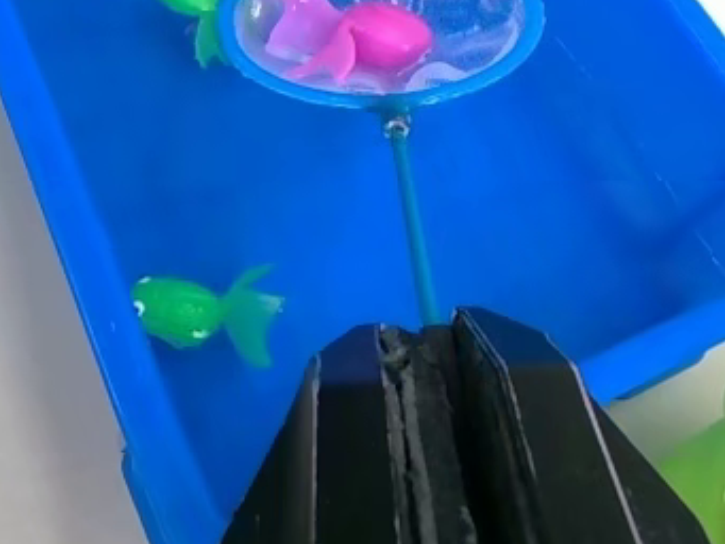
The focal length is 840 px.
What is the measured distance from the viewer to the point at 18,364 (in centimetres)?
23.4

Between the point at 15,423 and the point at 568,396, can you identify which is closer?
the point at 568,396

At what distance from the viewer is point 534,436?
0.066m

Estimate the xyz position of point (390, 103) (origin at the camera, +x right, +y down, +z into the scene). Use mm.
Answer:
(7, -40, 199)

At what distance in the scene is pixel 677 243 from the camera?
0.277m

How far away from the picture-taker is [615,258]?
0.276 metres

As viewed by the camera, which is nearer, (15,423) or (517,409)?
(517,409)

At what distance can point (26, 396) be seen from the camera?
0.231m

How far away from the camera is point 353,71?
19.8 centimetres

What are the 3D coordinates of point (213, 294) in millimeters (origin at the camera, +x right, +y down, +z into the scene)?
(-41, 6, 231)

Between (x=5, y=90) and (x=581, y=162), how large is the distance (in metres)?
0.185

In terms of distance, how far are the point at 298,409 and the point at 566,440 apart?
0.076ft

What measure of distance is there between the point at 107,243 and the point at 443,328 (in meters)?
0.112

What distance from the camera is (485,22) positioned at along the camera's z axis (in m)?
0.203

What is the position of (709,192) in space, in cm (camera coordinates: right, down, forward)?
(11.1, -2.6, 26.4)

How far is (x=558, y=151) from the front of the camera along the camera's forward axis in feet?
0.945

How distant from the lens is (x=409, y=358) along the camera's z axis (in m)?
0.083

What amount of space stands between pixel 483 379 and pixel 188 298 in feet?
0.527
